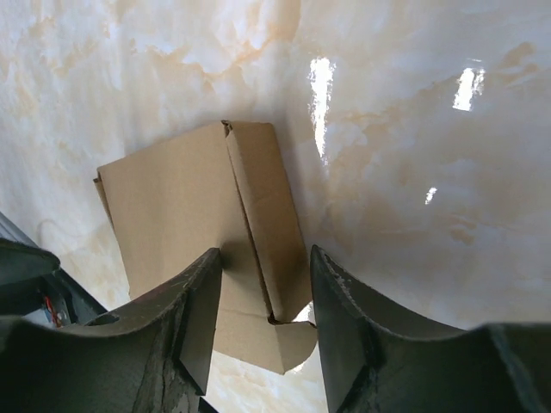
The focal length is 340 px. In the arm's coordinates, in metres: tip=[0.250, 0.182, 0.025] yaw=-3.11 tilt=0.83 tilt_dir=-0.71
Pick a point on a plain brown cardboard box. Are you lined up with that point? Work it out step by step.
Plain brown cardboard box: pixel (209, 187)
Spot straight below the gripper: (267, 255)
Gap right in the picture ≈ -0.020 m
Gap up in the picture ≈ 0.031 m
Picture right, in the arm's axes = (cos(yaw), sin(yaw)) = (cos(-3.11), sin(-3.11)) = (-1.000, -0.032)
Picture up, in the arm's axes = (-sin(yaw), cos(yaw)) = (0.032, -1.000)
Move = gap right * picture right + gap up * picture up = -0.020 * (-1.000, -0.032) + 0.031 * (0.032, -1.000) = (0.021, -0.030) m
Goal = tip + move = (0.250, 0.182) + (0.021, -0.030) = (0.271, 0.152) m
Length of the move = sqrt(0.021^2 + (-0.030)^2) = 0.037 m
Lined up (within 0.02 m)? 0.037 >= 0.02, so no
